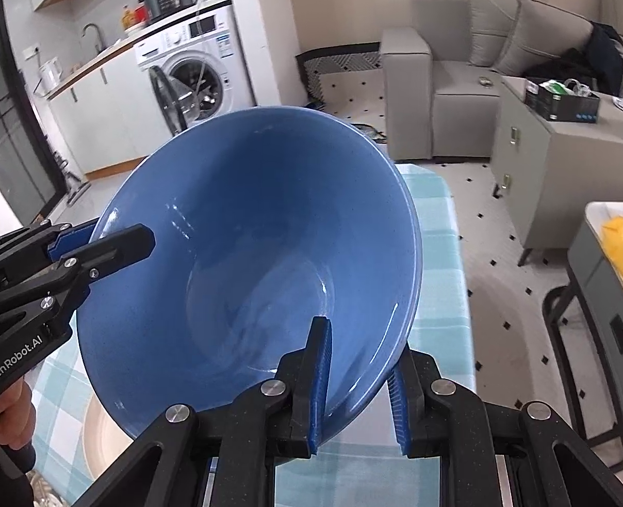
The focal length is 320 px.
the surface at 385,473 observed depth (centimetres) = 23.9
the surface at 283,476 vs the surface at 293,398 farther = surface at 283,476
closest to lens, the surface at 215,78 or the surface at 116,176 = surface at 215,78
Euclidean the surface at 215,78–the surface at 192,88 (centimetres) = 13.8
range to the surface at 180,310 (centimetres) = 17.7
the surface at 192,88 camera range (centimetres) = 138.0
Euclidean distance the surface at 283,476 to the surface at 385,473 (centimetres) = 9.9
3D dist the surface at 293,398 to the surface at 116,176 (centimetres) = 258.5
